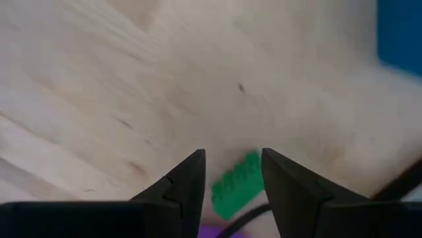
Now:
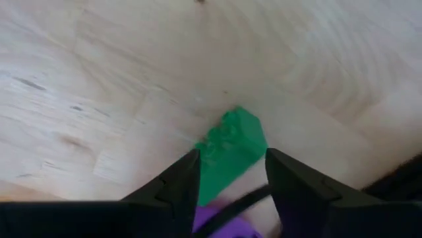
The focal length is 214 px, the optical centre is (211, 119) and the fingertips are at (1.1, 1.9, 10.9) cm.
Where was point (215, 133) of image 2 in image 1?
[239, 167]
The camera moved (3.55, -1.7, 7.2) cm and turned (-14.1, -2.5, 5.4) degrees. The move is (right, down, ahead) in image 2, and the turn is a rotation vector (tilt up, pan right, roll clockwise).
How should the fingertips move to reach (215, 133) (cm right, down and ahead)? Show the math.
Match in image 1: (239, 167)
Lens distortion: small
With the camera's turn undone = (239, 167) rotated by (14.1, 2.5, -5.4) degrees = (250, 111)
Disparity in x = 250 − 215 = 35 px
Pixels from centre = 250 − 211 = 39 px
Depth = (focal length × move right − pixels from centre × move ahead) ÷ disparity = (214 × 3.55 − 39 × 7.2) ÷ 35 = (759.7 − 280.8) ÷ 35 = 478.9 ÷ 35 = 13.7 cm
Right of the camera = (x − centre x) × depth ÷ focal length = (215 − 211) × 13.7 ÷ 214 = 0.3 cm
Down from the camera = (y − centre y) × depth ÷ focal length = (133 − 119) × 13.7 ÷ 214 = 0.9 cm
Offset = (right, down, depth) − fingertips = (0.3, 0.9, 13.7) − (1.1, 1.9, 10.9) = (-0.8, -1.0, 2.8) cm
Between the fingers? no
